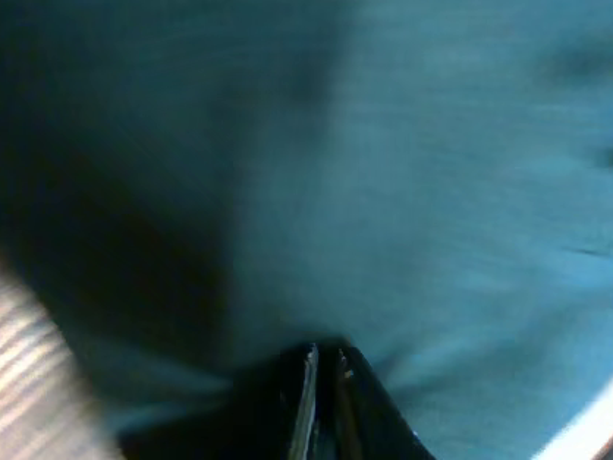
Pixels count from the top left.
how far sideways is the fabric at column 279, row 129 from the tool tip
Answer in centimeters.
Left by 1.1 cm.
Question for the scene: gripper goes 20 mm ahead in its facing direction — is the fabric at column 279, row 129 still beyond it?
Yes.
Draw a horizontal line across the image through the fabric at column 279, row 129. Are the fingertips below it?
Yes.
